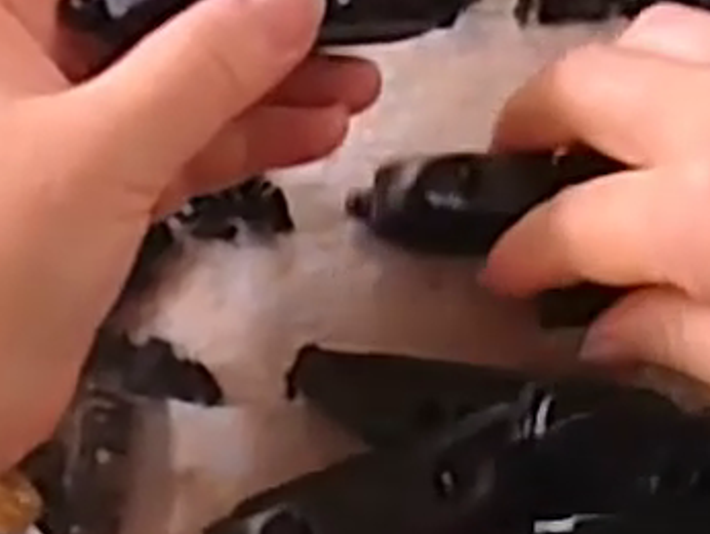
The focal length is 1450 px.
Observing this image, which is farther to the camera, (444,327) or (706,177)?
(444,327)

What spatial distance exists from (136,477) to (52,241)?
8.8cm

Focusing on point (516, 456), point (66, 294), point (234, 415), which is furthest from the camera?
point (234, 415)

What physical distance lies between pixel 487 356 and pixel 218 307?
6.2 centimetres

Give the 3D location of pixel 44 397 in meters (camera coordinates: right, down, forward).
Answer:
(-0.055, 0.023, 0.263)

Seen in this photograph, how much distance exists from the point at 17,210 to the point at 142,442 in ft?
0.303

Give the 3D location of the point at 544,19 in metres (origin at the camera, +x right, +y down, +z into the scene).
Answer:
(0.046, -0.060, 0.357)

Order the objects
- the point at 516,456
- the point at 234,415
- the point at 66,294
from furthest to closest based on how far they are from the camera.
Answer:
the point at 234,415 > the point at 516,456 > the point at 66,294

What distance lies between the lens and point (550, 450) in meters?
0.281

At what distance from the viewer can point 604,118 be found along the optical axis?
0.960 ft

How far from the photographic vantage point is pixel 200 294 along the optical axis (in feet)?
1.099

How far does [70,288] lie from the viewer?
25.1 cm

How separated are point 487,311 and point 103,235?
0.343 feet

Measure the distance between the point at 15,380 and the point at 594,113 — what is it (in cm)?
12.5

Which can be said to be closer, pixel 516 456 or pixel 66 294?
pixel 66 294

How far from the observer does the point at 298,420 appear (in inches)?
12.66

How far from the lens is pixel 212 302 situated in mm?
334

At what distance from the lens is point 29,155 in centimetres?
24.7

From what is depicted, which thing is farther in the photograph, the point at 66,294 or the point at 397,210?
the point at 397,210

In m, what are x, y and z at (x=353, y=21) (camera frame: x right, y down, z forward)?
(0.000, -0.049, 0.301)

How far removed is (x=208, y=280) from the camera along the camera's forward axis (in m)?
0.336

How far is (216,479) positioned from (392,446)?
40 millimetres

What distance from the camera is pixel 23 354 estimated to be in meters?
0.250
